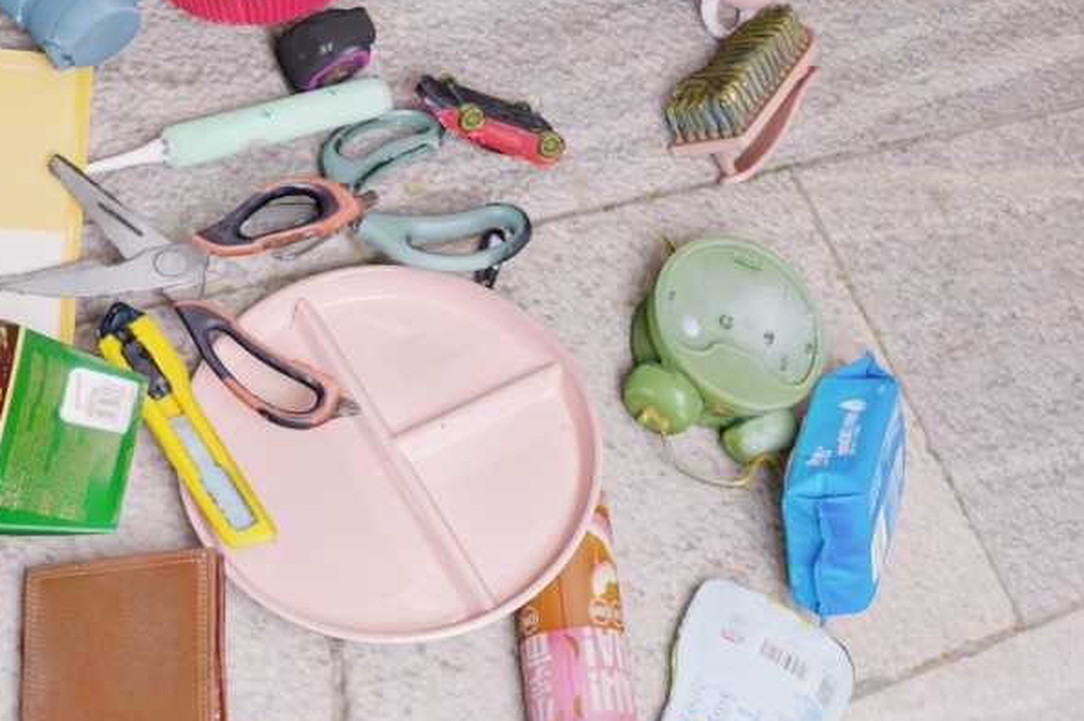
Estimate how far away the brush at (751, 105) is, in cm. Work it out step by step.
Edge pixels: (782, 2), (682, 157)
Actual size across the view ≈ 12.6 cm
Apparent size = √((782 - 682)² + (157 - 2)²) = 184 px
Focal length ≈ 1680 px
Distance from the camera = focal length × actual size / apparent size = 1680 × 12.6 / 184 = 115.0 cm
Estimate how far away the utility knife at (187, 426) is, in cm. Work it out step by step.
Edge pixels: (110, 306), (262, 543)
Actual size across the view ≈ 14.7 cm
Apparent size = √((262 - 110)² + (543 - 306)²) = 282 px
Distance from the camera = focal length × actual size / apparent size = 1680 × 14.7 / 282 = 87.6 cm
